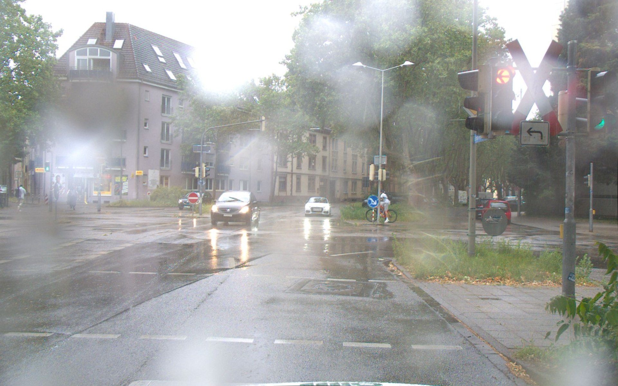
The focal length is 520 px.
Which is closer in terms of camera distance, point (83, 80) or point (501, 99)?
point (501, 99)

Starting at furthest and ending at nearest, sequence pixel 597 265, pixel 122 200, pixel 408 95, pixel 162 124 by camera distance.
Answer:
pixel 162 124 > pixel 122 200 > pixel 408 95 > pixel 597 265

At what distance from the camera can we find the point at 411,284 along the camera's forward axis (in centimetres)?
876

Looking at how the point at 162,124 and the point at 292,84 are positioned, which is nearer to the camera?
the point at 292,84

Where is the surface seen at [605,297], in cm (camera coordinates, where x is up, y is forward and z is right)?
(-157, 799, 448)

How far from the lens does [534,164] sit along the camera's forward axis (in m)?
39.9

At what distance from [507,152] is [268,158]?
6581 centimetres

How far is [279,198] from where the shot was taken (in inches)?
2927

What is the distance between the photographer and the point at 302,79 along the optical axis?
3396 cm

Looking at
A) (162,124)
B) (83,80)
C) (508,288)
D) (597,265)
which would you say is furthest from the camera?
(162,124)

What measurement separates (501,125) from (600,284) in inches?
159

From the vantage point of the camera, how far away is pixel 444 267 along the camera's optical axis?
978cm

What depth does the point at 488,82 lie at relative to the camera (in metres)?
7.11

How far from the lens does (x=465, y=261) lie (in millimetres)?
10355

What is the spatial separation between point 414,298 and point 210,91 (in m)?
47.1

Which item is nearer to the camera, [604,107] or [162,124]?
[604,107]

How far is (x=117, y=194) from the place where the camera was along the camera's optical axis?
173 ft

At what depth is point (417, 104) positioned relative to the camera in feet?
114

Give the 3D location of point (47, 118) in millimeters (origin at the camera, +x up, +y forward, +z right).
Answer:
(5142, 39128, -20067)

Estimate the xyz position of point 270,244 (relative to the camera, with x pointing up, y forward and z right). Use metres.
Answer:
(-1.41, 13.98, -1.17)

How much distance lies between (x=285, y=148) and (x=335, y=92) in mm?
37131

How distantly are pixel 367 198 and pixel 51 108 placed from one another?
2426cm

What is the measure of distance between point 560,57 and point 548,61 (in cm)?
18
